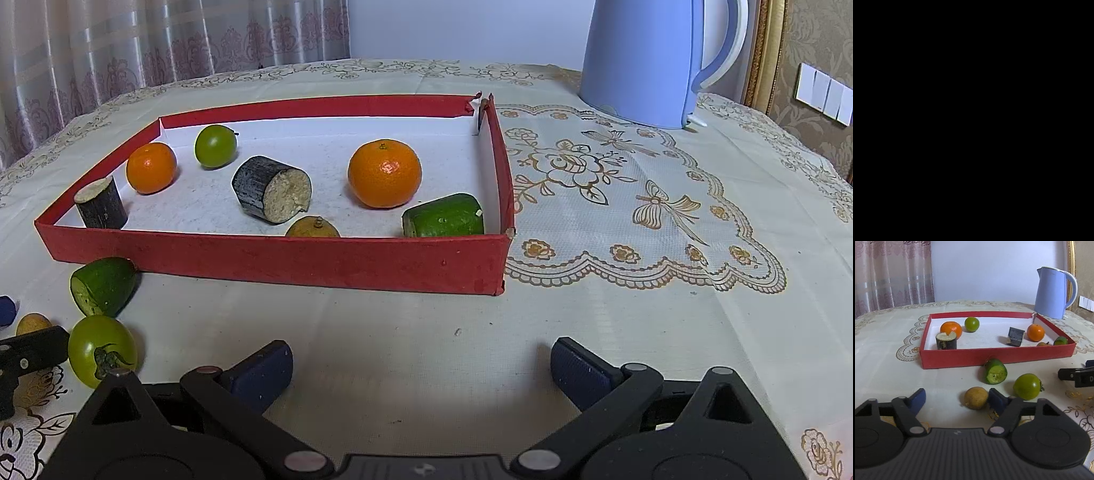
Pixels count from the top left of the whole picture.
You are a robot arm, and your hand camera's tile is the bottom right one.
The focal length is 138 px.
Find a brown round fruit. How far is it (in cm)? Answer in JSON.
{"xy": [975, 397], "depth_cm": 13.4}
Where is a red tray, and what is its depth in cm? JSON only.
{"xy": [998, 356], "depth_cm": 19.8}
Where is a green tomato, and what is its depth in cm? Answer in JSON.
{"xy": [1027, 386], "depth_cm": 13.8}
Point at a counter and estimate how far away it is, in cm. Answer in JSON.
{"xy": [869, 355], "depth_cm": 24.3}
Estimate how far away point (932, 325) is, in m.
0.337
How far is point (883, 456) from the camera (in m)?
0.038
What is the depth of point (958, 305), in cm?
54.3
